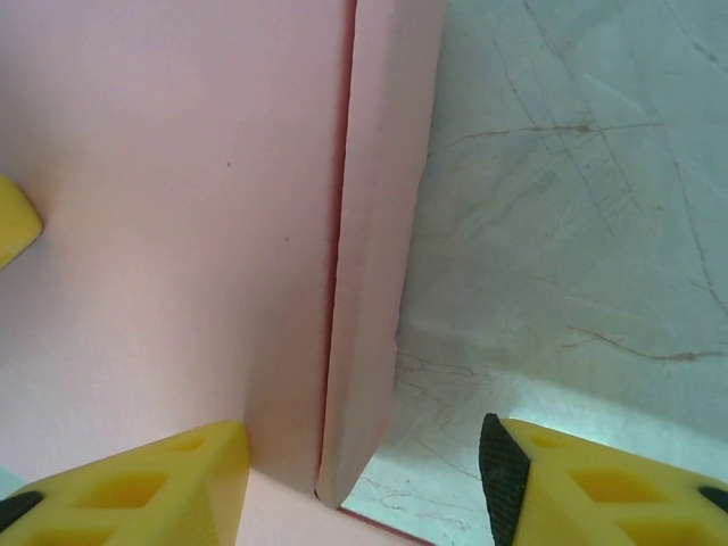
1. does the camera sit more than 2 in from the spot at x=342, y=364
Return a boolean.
true
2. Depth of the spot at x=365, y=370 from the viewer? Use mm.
98 mm from the camera.
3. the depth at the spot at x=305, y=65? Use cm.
Somewhere near 7.8 cm.
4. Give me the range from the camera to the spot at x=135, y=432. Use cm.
About 11.8 cm from the camera.
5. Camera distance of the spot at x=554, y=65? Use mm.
The depth is 94 mm.
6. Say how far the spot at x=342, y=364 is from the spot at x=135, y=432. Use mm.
68 mm or so.
